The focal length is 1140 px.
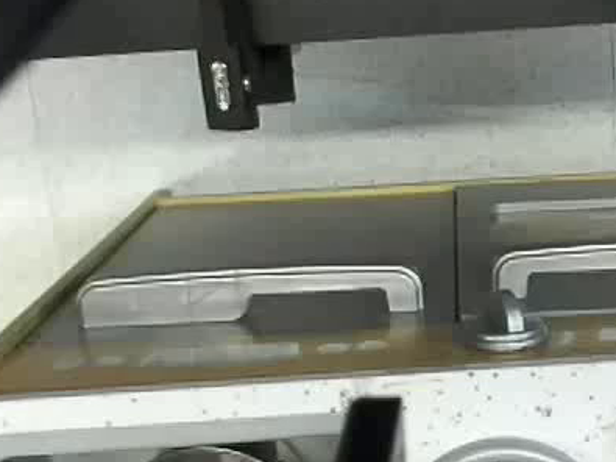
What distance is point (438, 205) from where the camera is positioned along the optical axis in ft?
3.780

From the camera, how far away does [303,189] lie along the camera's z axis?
125.9 cm

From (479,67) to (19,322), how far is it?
55.6 cm

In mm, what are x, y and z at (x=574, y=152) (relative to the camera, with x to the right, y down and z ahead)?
(284, -85, 1202)

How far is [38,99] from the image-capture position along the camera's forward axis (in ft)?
4.219

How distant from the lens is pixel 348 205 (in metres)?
1.187

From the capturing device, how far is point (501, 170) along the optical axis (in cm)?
122.3

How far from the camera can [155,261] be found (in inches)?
38.96

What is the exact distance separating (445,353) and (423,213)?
0.418m

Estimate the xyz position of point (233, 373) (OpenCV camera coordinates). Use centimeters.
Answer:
(-4.5, 9.0, 73.8)

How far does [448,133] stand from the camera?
1221 millimetres

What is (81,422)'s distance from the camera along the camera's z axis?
2.381 ft

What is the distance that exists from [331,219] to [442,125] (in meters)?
0.179

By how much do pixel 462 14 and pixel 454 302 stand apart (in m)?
0.289

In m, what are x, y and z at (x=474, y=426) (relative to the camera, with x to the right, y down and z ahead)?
(0.101, 0.120, 0.688)

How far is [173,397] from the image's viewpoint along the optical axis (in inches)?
28.39
